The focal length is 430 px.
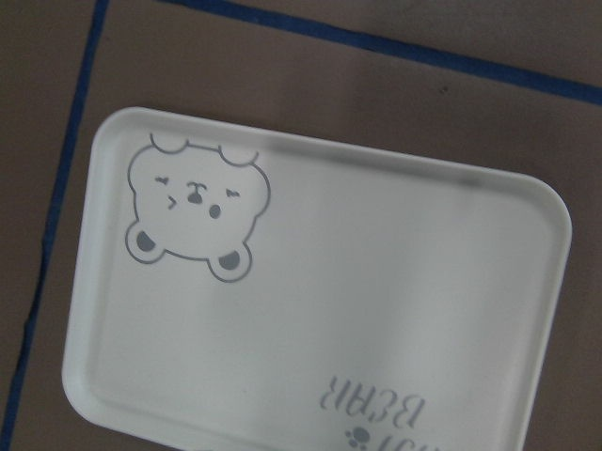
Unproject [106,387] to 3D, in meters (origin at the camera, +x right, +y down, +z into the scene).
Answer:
(-0.141, 0.118, 0.312)

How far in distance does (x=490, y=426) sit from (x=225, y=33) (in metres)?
0.31

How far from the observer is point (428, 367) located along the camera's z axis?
0.28m

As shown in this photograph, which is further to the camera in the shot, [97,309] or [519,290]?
[97,309]

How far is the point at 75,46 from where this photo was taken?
0.31 metres

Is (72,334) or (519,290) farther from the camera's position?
(72,334)

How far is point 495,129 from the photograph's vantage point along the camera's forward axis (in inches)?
10.48

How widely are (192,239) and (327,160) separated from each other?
0.351ft

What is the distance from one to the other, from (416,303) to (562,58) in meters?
0.17

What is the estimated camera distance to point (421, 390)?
0.917 feet

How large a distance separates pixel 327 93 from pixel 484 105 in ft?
0.32

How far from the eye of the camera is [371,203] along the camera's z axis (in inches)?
10.99

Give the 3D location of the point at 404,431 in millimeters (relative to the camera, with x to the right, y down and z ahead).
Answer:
(67, 135, 282)

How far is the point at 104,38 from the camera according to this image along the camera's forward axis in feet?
0.99

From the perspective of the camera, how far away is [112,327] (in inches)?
12.20

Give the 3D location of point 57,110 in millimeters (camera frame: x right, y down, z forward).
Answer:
(-175, -82, 312)

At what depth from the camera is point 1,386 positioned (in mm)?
330

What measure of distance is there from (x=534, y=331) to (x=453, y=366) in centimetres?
5.3

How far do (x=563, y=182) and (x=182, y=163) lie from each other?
0.794ft

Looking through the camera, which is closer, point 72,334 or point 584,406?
point 584,406

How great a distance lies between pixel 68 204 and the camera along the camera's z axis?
0.31 m
